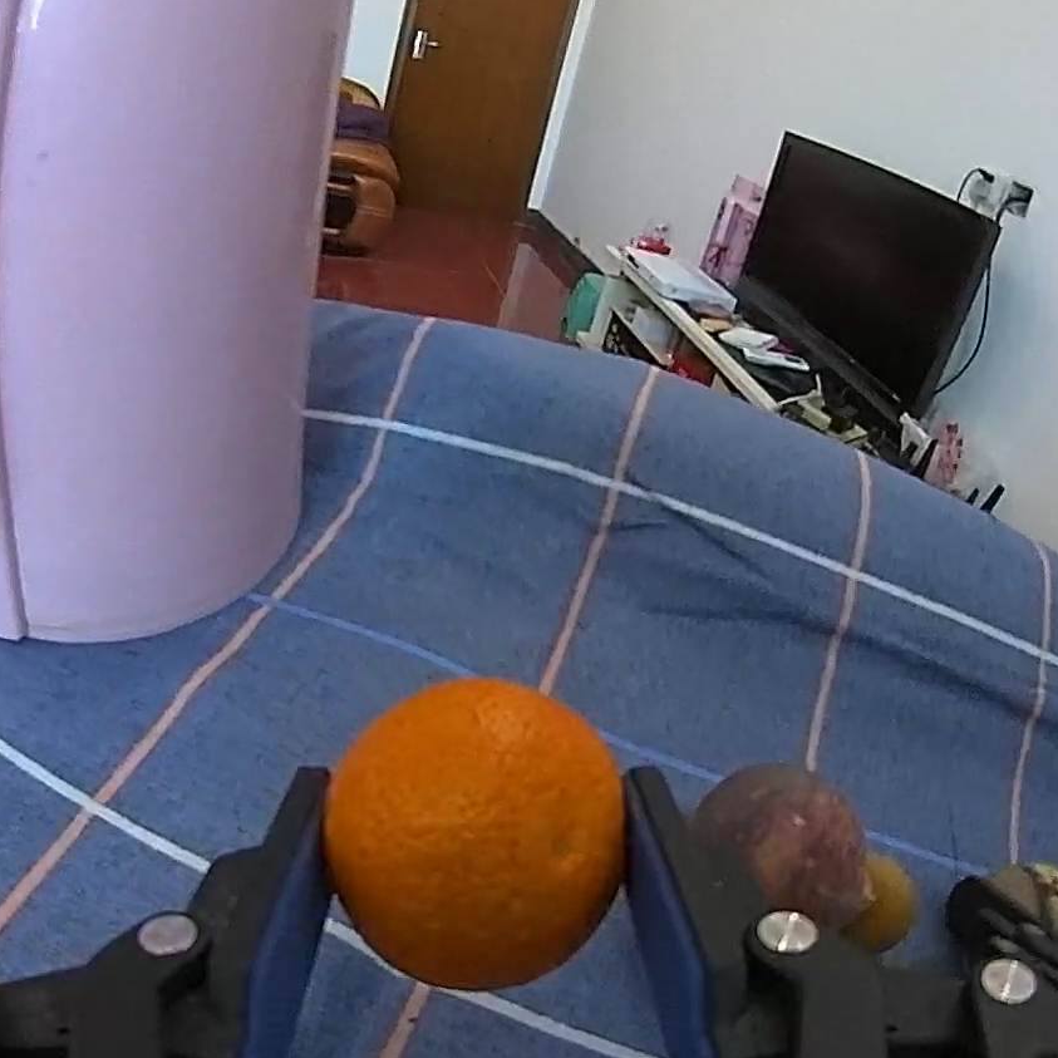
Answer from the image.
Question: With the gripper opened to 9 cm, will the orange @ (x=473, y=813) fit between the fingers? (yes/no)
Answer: yes

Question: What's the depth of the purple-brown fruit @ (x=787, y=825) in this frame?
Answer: In this image, the depth of the purple-brown fruit @ (x=787, y=825) is roughly 15.4 cm.

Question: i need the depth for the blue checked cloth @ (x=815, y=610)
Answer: Relative to the camera, the blue checked cloth @ (x=815, y=610) sits at a depth of 24.6 cm.

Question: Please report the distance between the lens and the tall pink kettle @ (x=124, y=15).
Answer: The z-distance from the camera to the tall pink kettle @ (x=124, y=15) is 11.0 cm.

